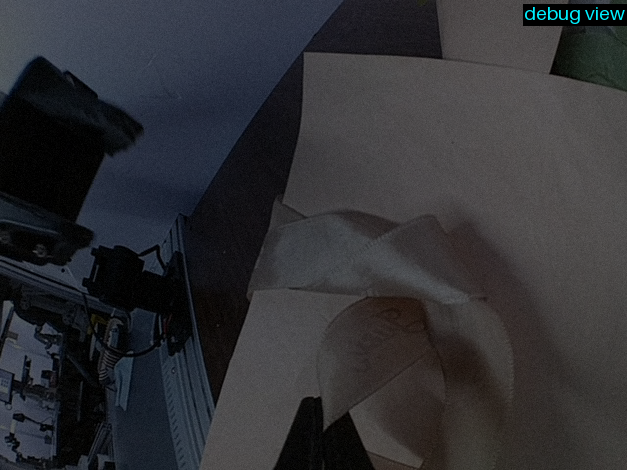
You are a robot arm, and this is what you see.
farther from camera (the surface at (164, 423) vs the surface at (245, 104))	surface at (245, 104)
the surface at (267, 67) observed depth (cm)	55.8
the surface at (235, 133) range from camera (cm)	60.8
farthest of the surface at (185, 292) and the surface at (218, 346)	surface at (185, 292)
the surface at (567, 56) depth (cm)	9.3
